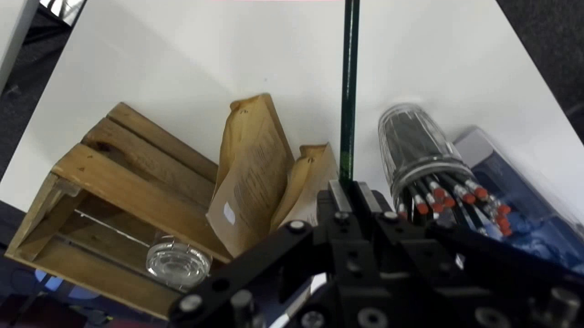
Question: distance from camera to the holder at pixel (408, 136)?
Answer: 33.8 centimeters

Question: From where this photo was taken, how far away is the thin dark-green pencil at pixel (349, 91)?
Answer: 16.6 centimeters

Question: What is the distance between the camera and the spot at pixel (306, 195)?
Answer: 37.2 centimeters

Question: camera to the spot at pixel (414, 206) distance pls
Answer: 27.0 centimeters

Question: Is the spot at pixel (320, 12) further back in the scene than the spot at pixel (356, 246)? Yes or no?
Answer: yes

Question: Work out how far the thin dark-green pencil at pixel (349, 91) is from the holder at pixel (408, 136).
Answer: 19.8 centimeters

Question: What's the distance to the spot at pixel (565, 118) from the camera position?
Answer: 39.3 centimeters

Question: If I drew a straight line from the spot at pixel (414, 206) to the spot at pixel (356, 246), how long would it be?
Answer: 19.1 centimeters

